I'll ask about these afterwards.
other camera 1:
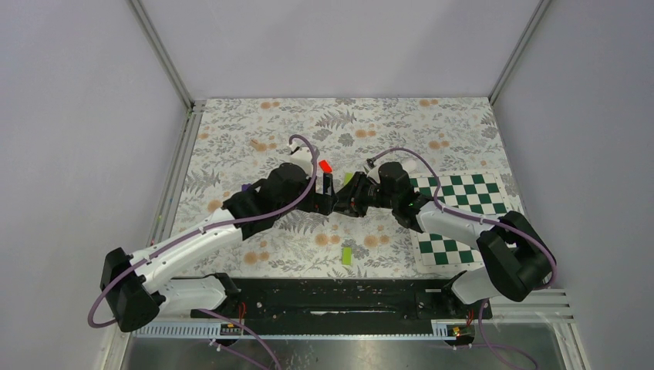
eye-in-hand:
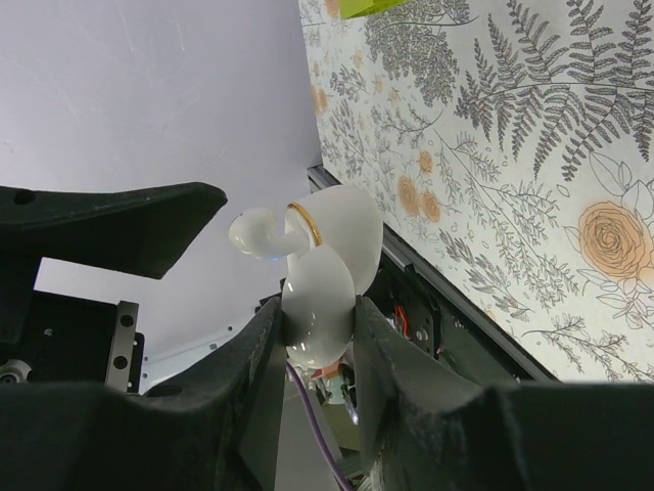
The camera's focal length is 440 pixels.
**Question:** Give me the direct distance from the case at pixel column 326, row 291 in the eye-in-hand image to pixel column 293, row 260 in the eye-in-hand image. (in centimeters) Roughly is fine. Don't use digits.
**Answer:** Two centimetres.

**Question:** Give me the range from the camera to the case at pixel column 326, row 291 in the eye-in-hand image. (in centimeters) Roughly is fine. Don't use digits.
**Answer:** Twelve centimetres.

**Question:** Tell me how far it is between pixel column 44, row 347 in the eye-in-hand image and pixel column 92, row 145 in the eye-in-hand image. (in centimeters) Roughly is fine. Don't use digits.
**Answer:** Fifty-two centimetres.

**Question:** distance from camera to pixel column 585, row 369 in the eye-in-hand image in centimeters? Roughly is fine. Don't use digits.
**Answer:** Twenty-six centimetres.

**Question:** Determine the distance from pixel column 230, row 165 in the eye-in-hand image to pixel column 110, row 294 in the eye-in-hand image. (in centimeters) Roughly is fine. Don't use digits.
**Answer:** Thirty centimetres.

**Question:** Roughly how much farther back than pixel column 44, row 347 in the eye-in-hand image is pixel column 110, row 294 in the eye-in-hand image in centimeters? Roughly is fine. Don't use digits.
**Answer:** Fifty-five centimetres.

